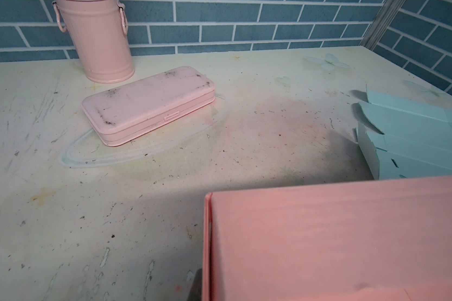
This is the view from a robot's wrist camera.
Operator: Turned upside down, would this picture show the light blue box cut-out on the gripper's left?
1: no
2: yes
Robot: 2: yes
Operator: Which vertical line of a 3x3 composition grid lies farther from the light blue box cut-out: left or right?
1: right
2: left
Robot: 2: left
